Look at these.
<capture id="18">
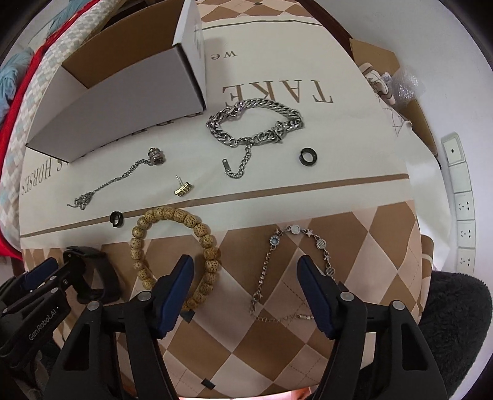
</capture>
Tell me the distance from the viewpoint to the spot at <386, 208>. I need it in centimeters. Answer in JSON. {"value_cm": 12.6}
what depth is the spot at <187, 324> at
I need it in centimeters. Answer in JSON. {"value_cm": 12.6}
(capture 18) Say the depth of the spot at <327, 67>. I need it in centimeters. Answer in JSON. {"value_cm": 14.0}
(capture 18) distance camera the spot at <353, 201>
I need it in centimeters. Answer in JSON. {"value_cm": 12.8}
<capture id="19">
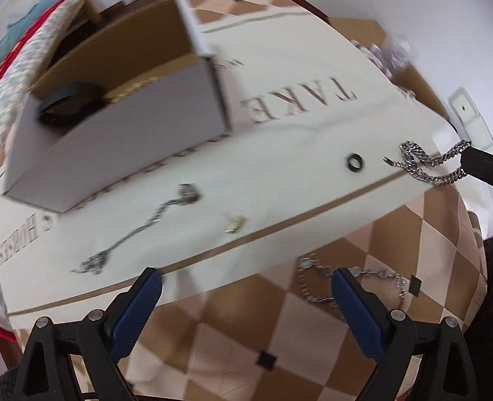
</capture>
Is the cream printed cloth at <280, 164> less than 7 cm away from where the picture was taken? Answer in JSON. {"value": false}
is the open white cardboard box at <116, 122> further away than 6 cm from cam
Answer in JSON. {"value": true}
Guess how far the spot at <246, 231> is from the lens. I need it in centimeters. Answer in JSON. {"value_cm": 13.7}
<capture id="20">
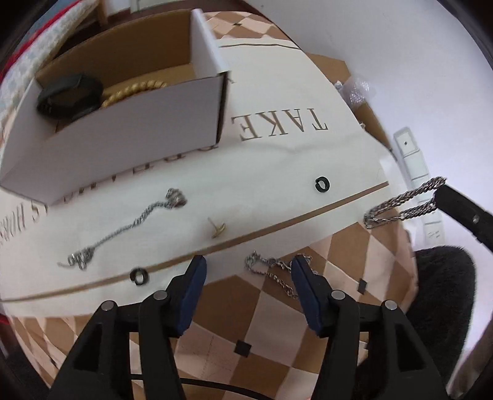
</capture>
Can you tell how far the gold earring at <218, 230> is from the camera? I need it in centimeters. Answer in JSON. {"value_cm": 13.7}
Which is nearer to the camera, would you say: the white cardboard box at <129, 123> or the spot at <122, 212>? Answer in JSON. {"value": "white cardboard box at <129, 123>"}
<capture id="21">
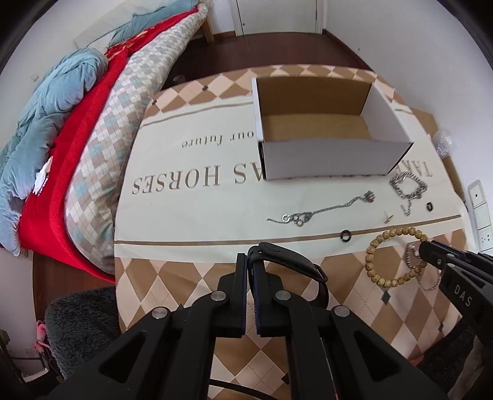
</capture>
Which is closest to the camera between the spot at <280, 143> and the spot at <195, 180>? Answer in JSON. {"value": "spot at <280, 143>"}
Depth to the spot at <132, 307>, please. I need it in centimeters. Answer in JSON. {"value_cm": 19.0}
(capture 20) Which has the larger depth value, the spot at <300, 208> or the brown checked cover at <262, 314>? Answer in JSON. {"value": "spot at <300, 208>"}
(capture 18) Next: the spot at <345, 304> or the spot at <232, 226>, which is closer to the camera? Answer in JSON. {"value": "spot at <345, 304>"}
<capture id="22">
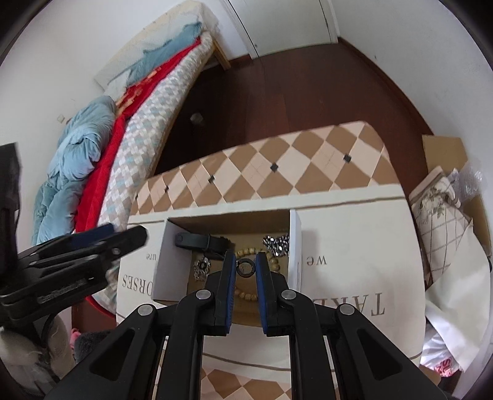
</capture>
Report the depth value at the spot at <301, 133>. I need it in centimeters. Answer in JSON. {"value_cm": 30.9}
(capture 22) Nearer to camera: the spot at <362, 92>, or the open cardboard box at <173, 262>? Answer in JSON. {"value": "open cardboard box at <173, 262>"}
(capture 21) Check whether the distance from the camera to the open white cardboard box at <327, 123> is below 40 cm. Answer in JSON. {"value": true}
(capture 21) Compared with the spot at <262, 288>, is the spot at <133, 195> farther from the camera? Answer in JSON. {"value": true}
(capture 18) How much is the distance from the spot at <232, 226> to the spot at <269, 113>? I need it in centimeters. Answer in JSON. {"value_cm": 9.3}
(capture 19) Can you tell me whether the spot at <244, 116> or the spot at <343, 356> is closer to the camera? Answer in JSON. {"value": "spot at <343, 356>"}
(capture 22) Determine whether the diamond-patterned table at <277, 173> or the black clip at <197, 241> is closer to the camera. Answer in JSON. {"value": "black clip"}
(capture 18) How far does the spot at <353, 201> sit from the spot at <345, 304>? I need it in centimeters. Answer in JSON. {"value_cm": 8.5}
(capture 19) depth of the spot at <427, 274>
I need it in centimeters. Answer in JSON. {"value_cm": 11.8}
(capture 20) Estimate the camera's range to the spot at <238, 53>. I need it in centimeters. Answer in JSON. {"value_cm": 17.6}
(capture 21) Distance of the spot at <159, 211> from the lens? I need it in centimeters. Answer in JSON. {"value_cm": 23.1}
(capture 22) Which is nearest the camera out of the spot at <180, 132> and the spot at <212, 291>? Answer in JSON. {"value": "spot at <212, 291>"}
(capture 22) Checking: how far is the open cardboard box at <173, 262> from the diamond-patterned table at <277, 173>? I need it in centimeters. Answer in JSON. {"value_cm": 21.1}
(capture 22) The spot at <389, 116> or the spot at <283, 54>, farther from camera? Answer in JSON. {"value": "spot at <283, 54>"}
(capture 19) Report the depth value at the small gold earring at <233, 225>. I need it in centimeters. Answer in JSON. {"value_cm": 13.8}
